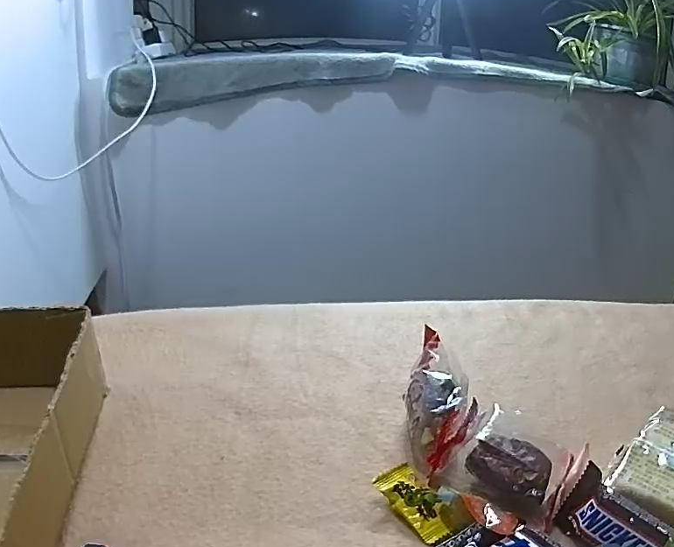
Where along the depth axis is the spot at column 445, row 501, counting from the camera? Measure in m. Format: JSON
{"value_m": 0.249}

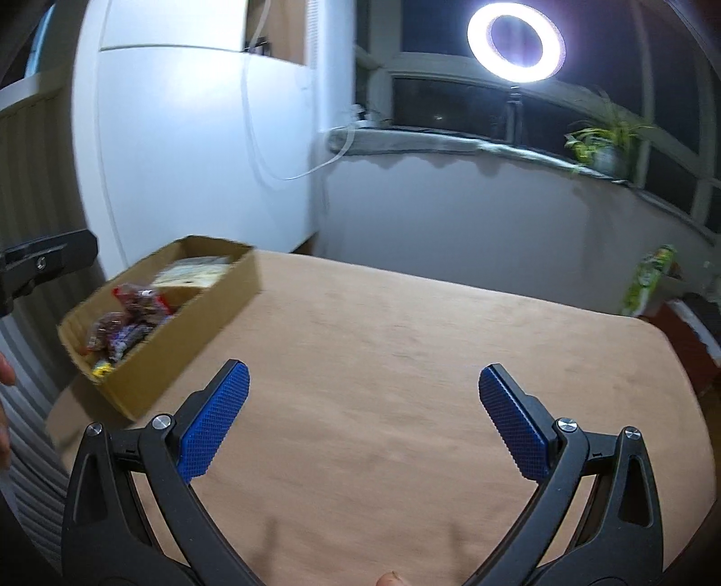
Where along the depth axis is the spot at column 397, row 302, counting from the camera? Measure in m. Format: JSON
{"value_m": 0.345}

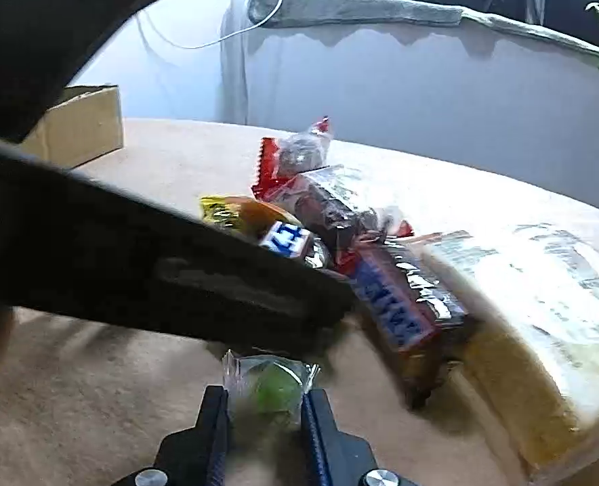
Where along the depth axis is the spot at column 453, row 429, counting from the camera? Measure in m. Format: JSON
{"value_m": 0.120}

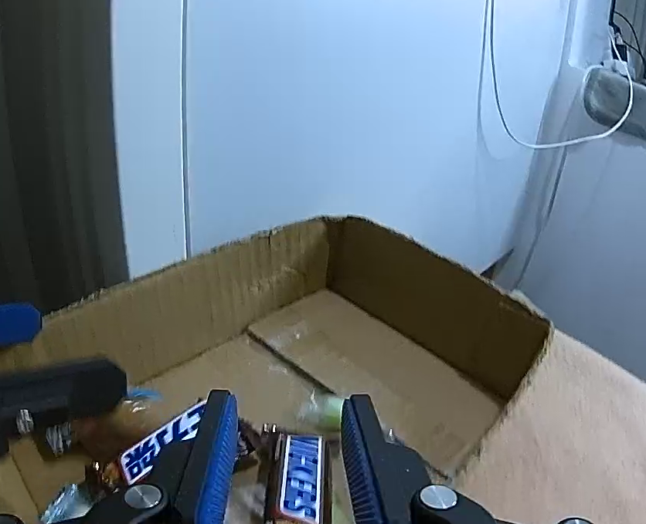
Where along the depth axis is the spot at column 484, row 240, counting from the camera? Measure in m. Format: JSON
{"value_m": 0.627}

